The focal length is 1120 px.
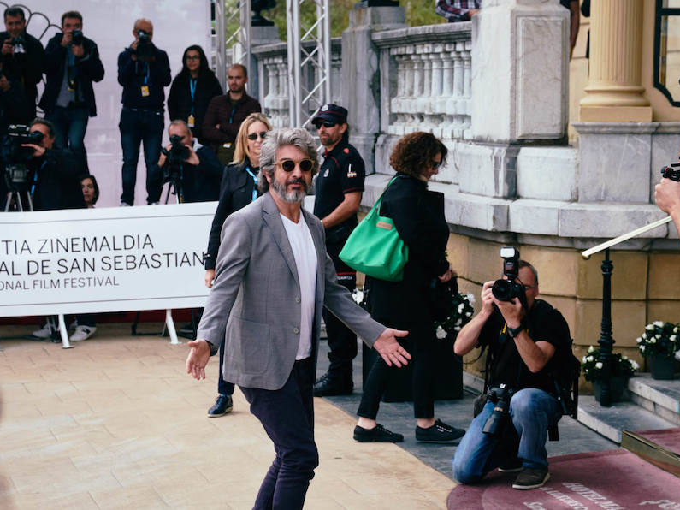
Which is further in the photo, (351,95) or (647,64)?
(351,95)

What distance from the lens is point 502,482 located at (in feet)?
20.0

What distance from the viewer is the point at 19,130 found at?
412 inches

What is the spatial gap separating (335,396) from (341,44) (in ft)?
16.8

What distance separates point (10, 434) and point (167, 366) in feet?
7.25

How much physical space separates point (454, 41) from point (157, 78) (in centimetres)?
406

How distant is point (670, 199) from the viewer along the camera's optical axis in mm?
4164

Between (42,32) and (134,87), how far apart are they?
4.08ft

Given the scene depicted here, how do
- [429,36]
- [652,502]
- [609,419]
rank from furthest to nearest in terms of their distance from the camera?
[429,36] > [609,419] > [652,502]

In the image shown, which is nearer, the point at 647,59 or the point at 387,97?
the point at 647,59

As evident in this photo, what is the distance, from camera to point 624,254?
7607 millimetres

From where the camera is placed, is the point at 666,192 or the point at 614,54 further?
the point at 614,54

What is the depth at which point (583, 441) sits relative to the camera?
6.89 metres

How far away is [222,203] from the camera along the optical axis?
7260mm

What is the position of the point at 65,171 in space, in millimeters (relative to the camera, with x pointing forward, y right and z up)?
(10478, -2556, 776)

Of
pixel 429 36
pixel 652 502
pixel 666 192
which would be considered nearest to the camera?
pixel 666 192

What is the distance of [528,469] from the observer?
5.92 m

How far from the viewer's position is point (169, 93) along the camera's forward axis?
12553 mm

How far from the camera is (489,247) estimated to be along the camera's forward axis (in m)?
8.39

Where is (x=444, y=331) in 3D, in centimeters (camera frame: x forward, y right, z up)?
(797, 74, -54)

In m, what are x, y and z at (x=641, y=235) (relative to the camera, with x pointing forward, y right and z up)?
(7.46, 2.00, 0.13)

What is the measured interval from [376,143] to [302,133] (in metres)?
6.45

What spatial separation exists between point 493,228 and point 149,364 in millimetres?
3176
